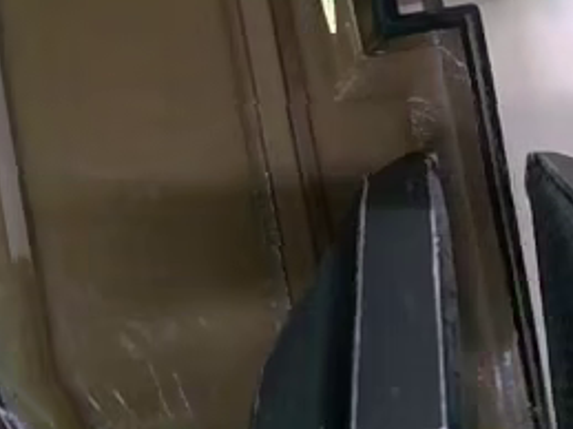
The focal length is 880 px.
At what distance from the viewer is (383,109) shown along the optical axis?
0.102 meters

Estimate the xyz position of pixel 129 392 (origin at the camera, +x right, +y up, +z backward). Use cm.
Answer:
(-1.7, -1.9, -9.9)

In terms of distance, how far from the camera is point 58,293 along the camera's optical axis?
9.8cm

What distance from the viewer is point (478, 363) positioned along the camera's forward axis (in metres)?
0.099

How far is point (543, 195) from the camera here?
90 mm

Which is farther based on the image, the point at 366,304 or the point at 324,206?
the point at 324,206

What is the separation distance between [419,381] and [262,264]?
3.8 cm

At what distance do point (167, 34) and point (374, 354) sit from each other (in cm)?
5.1

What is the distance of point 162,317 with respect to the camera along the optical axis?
0.326 feet

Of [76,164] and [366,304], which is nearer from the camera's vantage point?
[366,304]

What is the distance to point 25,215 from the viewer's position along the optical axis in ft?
0.324

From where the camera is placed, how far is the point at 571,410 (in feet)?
0.260

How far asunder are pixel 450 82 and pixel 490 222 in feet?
0.056

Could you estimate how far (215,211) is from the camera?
0.330ft

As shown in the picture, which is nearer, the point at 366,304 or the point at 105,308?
the point at 366,304

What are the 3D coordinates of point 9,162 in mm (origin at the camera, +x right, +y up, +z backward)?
(-30, 6, -99)

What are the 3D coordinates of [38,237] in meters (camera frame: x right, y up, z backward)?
(-0.027, -0.002, -0.099)

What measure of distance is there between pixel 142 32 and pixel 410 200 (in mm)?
38

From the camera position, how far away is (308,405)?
6.6 centimetres

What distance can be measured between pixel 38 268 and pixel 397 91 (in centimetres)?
4.5

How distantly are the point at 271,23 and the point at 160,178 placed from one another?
0.073 ft
